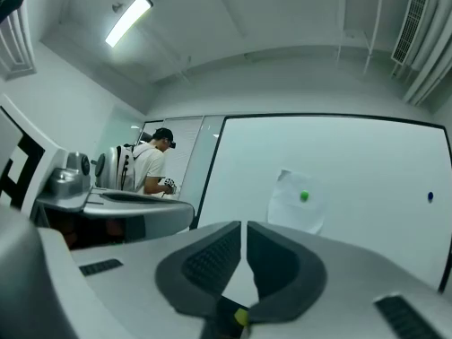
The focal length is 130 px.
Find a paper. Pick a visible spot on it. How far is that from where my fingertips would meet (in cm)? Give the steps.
Where the fingertips would meet: pixel (237, 220), depth: about 10.7 cm
Paper: pixel (289, 210), depth: about 46.2 cm
Forward = object depth - fingertip depth = 46.2 - 10.7 = 35.5 cm
Right of the fingertips: about 16.6 cm
Down from the fingertips: about 14.4 cm
Distance = sqrt(forward^2 + right^2 + down^2) = sqrt(35.5^2 + 16.6^2 + 14.4^2) = 41.8 cm
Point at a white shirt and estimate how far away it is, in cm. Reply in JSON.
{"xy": [149, 159], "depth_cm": 90.3}
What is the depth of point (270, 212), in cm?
48.3
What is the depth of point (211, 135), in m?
1.867
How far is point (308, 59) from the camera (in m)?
1.704
